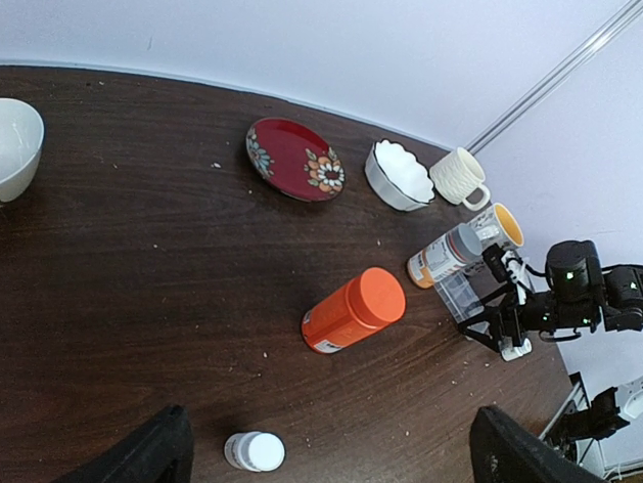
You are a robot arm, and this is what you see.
* **the surface at (78, 365) range from camera:** 222 millimeters
* **the surface at (407, 29) distance from the surface at (319, 33):** 169 millimeters
* **the surface at (130, 198) distance from the surface at (468, 321):** 478 millimeters
* **camera depth of the surface at (407, 29):** 536 millimeters
